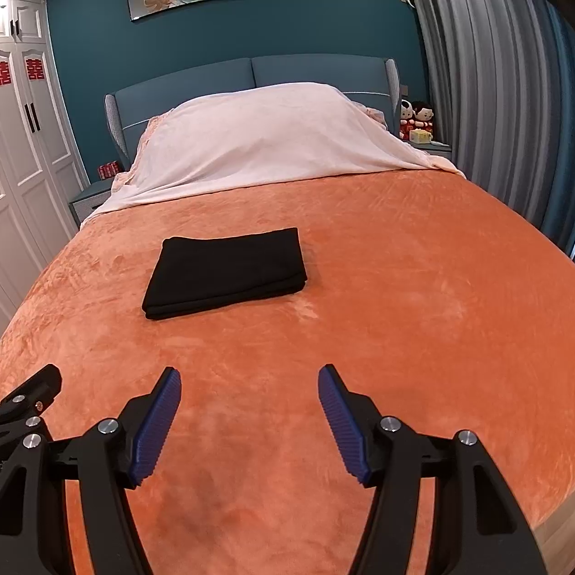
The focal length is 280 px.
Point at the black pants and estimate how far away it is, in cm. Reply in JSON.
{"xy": [226, 272], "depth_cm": 51.9}
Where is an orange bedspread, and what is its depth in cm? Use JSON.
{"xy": [387, 297], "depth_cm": 45.5}
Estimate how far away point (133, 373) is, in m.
0.41
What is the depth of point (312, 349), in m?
0.40
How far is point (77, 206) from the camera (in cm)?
161.3
